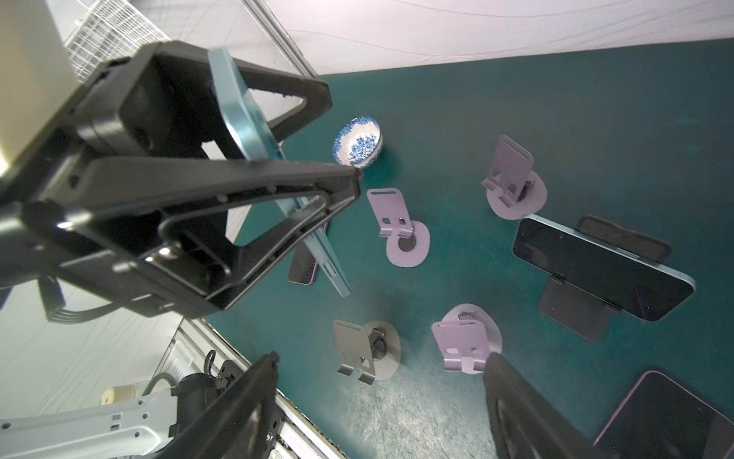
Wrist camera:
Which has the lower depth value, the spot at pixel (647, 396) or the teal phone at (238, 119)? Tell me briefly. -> Closer: the teal phone at (238, 119)
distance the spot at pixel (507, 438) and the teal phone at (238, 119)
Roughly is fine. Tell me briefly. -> About 127 mm apart.
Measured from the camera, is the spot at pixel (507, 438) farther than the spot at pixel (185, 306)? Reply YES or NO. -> NO
